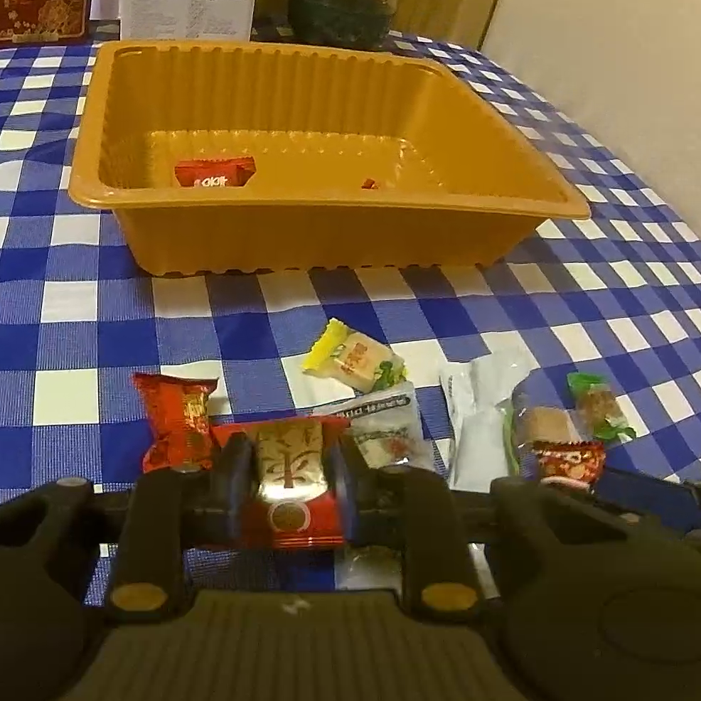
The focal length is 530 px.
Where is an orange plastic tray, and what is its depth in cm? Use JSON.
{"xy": [330, 229], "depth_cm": 25.7}
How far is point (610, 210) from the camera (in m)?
0.430
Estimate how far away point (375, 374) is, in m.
0.231
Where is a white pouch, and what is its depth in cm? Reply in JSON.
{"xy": [480, 421], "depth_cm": 21.2}
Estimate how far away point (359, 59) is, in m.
0.378
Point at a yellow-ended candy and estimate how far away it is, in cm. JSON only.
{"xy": [355, 357], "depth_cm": 23.4}
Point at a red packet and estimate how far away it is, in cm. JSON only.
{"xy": [178, 421], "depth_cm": 18.7}
